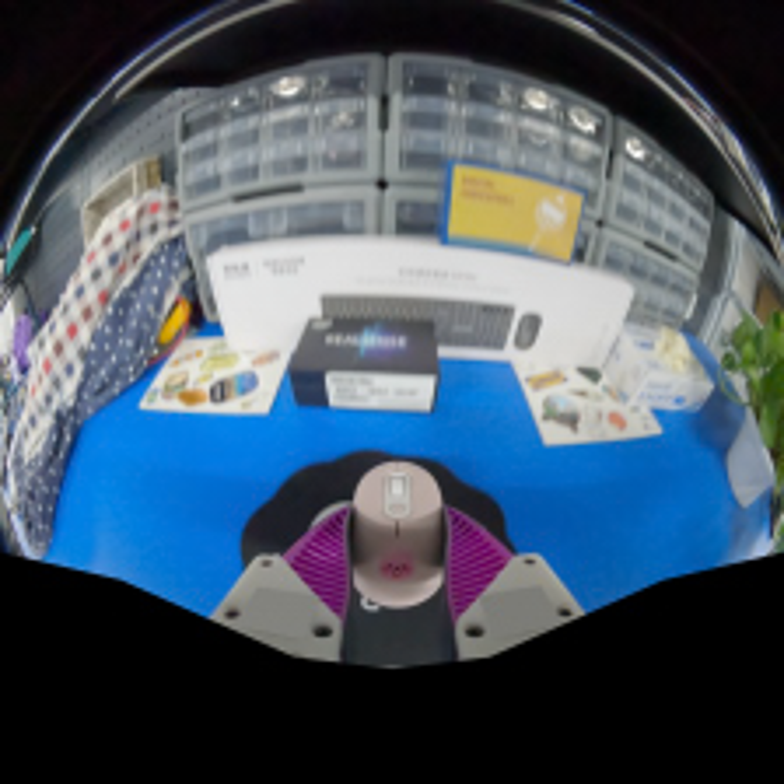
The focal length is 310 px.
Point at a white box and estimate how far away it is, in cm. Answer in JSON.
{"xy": [631, 365], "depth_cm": 31.4}
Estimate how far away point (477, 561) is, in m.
0.095
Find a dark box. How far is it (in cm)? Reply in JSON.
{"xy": [337, 362], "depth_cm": 29.3}
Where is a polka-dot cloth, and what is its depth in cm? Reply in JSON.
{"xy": [145, 306], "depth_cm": 30.6}
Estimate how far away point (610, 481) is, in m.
0.248
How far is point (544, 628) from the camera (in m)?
0.053
